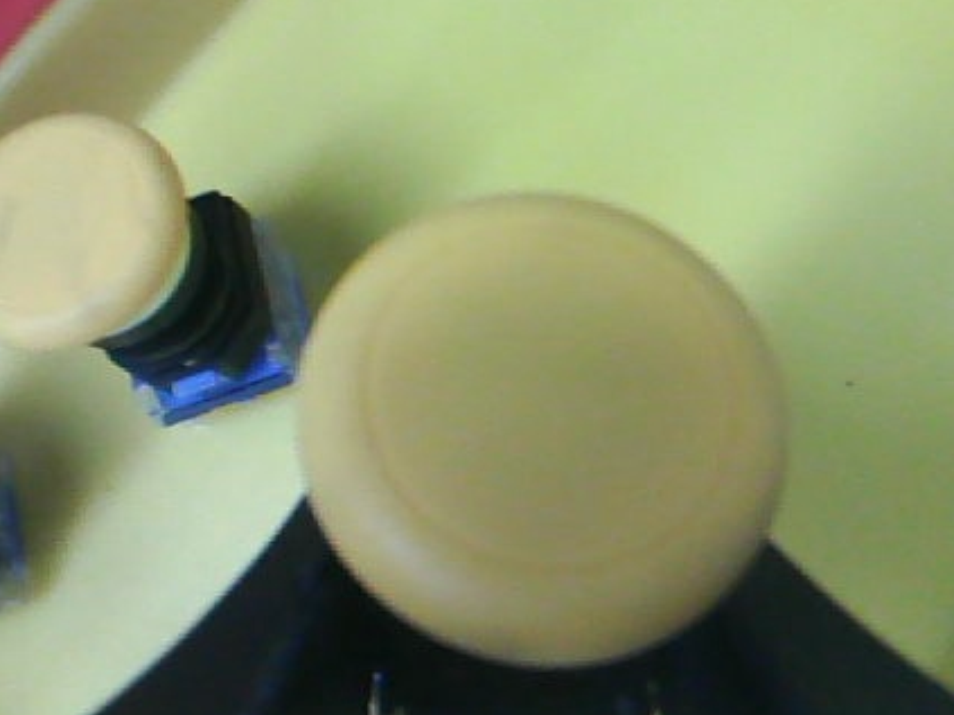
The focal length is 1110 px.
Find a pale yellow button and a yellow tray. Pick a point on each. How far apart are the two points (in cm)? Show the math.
Pale yellow button: at (540, 402), depth ≈ 7.8 cm
Yellow tray: at (860, 7), depth ≈ 23.9 cm
Offset in the image plane ≈ 9.7 cm
Depth offset = 23.9 − 7.8 = 16.1 cm
Straight-line distance = √(offset in the image plane² + depth offset²) = √(9.7² + 16.1²) = 18.8 cm
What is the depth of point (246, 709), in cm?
7.3
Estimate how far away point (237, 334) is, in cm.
20.2
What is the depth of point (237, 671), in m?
0.078
